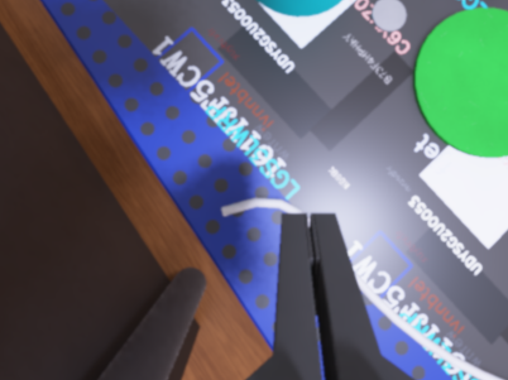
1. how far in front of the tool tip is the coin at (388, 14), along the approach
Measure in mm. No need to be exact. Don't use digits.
one hundred thirty millimetres
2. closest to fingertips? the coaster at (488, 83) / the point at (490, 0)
the coaster at (488, 83)
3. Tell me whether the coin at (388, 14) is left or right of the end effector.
right
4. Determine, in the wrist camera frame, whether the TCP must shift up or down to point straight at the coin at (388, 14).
up
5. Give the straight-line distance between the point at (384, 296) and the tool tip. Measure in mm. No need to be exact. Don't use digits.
one hundred twelve millimetres
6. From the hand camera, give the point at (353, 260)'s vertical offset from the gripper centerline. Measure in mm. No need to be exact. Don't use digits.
down: sixty-seven millimetres
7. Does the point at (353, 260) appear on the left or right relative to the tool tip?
right
